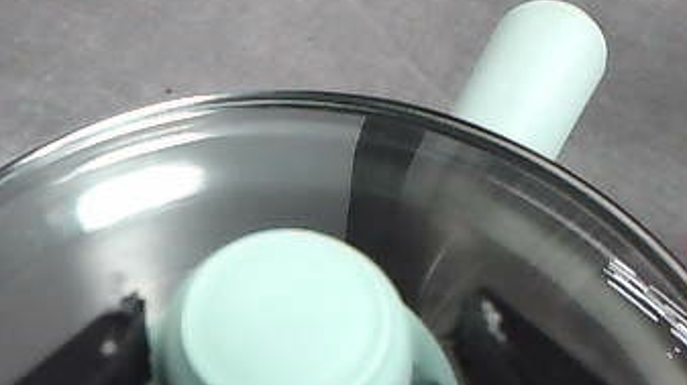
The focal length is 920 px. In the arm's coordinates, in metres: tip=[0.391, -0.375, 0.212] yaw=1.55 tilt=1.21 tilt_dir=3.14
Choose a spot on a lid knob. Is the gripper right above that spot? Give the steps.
Lid knob: at (288, 328)
Where the gripper would land: (314, 322)
Error right in the picture ≈ -0.002 m
Error up in the picture ≈ -0.008 m
Picture right, in the arm's axes = (cos(yaw), sin(yaw)) = (cos(1.55), sin(1.55)) = (0.021, 1.000)
Picture up, in the arm's axes = (-sin(yaw), cos(yaw)) = (-1.000, 0.021)
Move = error right × picture right + error up × picture up = -0.002 × (0.021, 1.000) + (-0.008) × (-1.000, 0.021) = (0.008, -0.002) m
Target = tip + move = (0.391, -0.375) + (0.008, -0.002) = (0.399, -0.377) m
Length of the move = √(0.008² + (-0.002)²) = 0.008 m
Lined up (within 0.02 m)? 0.008 < 0.02, so yes
